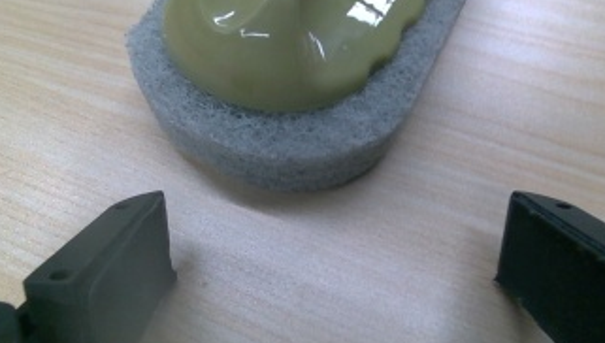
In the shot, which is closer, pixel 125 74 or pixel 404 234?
pixel 404 234

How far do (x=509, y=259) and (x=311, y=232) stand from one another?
0.047 metres

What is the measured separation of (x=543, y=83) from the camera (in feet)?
0.440

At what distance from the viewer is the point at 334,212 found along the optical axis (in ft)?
0.365

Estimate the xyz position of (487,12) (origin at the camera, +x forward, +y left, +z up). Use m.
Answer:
(0.150, -0.067, 0.057)

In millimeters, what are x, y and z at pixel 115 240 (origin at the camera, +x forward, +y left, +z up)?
(69, 32, -12)

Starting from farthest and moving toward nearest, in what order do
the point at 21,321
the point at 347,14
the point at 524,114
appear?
the point at 524,114
the point at 347,14
the point at 21,321

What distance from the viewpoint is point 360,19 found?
0.102 metres

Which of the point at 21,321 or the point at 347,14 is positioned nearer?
the point at 21,321

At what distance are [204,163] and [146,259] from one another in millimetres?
38

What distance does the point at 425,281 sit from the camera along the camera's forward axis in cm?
10.2

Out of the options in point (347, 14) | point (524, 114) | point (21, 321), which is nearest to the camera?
point (21, 321)

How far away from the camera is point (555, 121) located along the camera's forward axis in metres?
0.126

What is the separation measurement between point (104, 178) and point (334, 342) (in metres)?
0.077

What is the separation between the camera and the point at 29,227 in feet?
0.354

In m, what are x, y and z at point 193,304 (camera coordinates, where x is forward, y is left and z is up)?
(0.099, 0.027, -0.033)

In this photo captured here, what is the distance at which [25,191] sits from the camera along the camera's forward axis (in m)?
0.113

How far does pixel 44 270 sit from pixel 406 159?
0.305 ft

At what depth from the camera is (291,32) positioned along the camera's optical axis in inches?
3.52

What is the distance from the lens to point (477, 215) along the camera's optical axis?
0.364 feet

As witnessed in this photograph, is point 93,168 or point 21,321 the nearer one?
point 21,321

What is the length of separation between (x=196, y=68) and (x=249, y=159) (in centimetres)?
2.4
